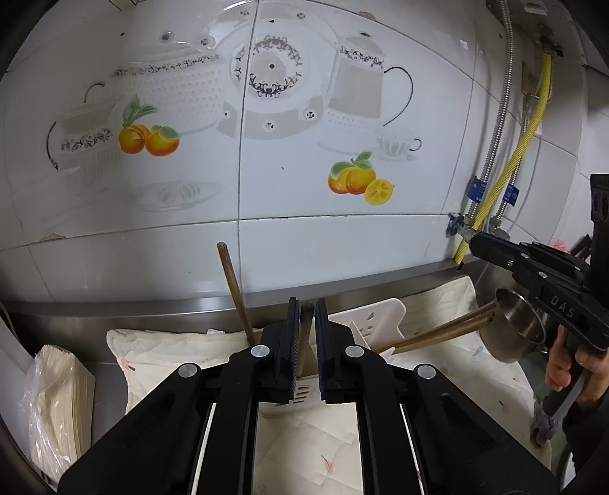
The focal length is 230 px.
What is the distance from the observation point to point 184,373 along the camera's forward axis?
2.42 inches

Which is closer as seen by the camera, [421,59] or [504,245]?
[504,245]

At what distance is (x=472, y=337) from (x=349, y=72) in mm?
544

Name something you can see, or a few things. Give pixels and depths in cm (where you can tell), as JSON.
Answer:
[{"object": "steel cup", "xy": [514, 324]}, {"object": "quilted cloth", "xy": [305, 449]}, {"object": "tiled wall", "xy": [305, 236], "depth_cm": 29.1}, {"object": "single brown chopstick", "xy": [303, 343]}, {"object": "white holder", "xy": [375, 328], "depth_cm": 30.6}, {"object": "steel worktop", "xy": [114, 312], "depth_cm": 22.4}]

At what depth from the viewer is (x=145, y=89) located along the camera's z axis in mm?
137

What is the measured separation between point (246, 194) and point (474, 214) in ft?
1.24

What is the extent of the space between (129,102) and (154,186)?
0.297 ft

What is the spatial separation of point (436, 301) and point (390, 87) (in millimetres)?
421

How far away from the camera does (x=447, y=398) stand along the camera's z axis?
0.05 metres

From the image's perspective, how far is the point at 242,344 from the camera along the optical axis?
0.28 m

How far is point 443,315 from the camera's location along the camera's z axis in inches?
17.46

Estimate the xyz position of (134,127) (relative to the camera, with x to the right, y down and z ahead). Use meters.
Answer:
(-0.161, -0.110, 0.153)

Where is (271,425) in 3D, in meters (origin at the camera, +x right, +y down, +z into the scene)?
(-0.047, 0.239, 0.244)

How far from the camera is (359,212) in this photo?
0.977 ft

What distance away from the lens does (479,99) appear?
252 millimetres

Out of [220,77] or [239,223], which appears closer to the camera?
[220,77]

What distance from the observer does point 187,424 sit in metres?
0.04

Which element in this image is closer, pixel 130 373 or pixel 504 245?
pixel 504 245
